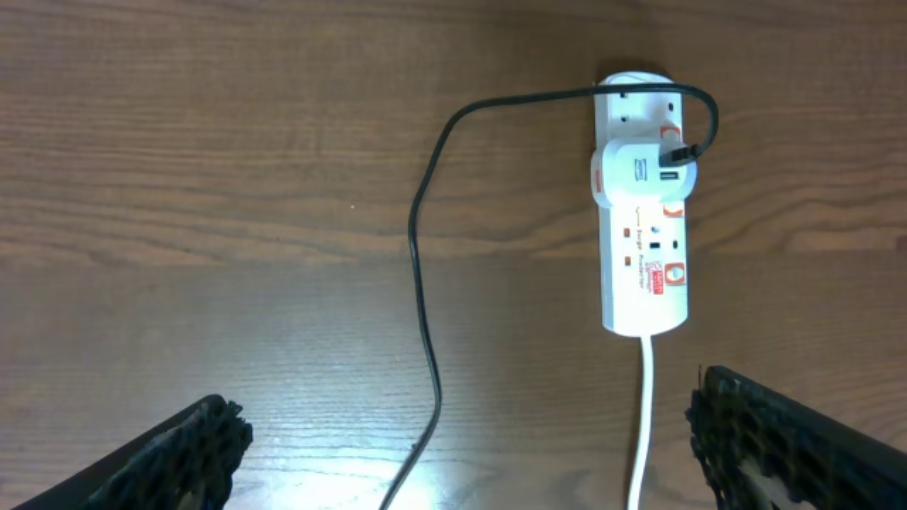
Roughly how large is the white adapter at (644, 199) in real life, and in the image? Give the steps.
Real span ≈ 18.9 cm
Edges: (644, 92), (644, 335)
Span in the image = 335 - 92 = 243 px
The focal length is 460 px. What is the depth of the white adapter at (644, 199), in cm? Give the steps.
Depth = focal length * real span / span in the image = 460 * 18.9 / 243 = 35.8 cm
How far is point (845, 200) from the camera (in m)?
0.399
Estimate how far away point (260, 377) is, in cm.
36.8
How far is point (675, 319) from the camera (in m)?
0.364
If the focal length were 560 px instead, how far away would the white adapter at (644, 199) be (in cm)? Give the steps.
Depth = focal length * real span / span in the image = 560 * 18.9 / 243 = 43.6 cm
